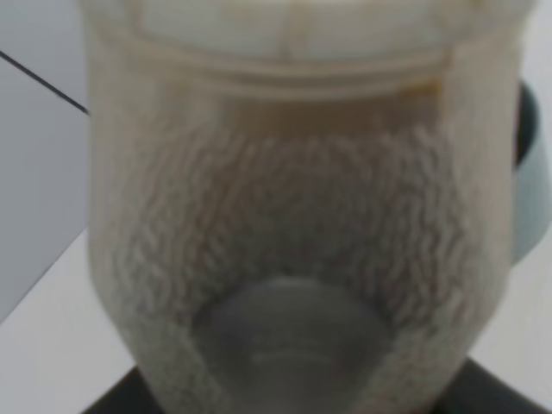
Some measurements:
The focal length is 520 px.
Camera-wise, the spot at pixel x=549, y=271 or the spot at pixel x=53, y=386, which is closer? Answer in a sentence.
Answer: Of the spot at pixel x=549, y=271 and the spot at pixel x=53, y=386, nearest the camera position is the spot at pixel x=549, y=271.
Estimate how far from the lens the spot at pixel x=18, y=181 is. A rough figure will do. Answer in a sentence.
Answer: The camera is separated from the spot at pixel x=18, y=181 by 0.45 m.
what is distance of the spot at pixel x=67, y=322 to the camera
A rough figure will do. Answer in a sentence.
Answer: The depth at the spot at pixel x=67, y=322 is 0.41 m.
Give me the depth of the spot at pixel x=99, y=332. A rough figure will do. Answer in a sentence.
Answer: The spot at pixel x=99, y=332 lies at roughly 0.38 m from the camera.
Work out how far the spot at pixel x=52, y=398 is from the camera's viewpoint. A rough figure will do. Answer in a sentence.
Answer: The image puts the spot at pixel x=52, y=398 at a depth of 0.39 m.
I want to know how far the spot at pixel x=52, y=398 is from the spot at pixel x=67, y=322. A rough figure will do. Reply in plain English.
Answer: Straight-line distance, the spot at pixel x=52, y=398 to the spot at pixel x=67, y=322: 0.06 m.
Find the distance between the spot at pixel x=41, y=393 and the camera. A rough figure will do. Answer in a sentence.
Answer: Looking through the camera, the spot at pixel x=41, y=393 is about 0.40 m away.
